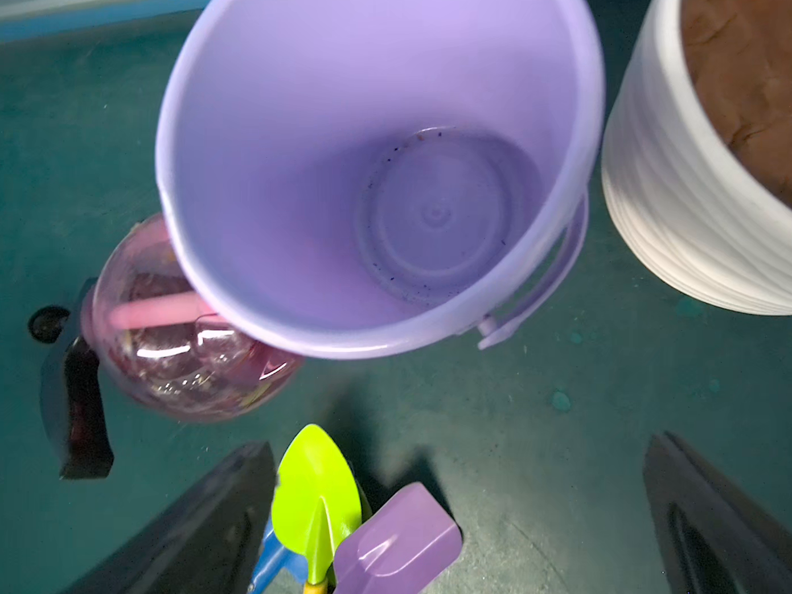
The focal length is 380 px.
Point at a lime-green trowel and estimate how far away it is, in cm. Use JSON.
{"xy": [317, 503], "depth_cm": 30.0}
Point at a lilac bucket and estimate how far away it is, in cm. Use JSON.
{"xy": [390, 259], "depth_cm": 34.1}
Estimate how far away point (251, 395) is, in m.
0.26
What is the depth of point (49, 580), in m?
0.34
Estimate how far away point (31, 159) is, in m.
0.45
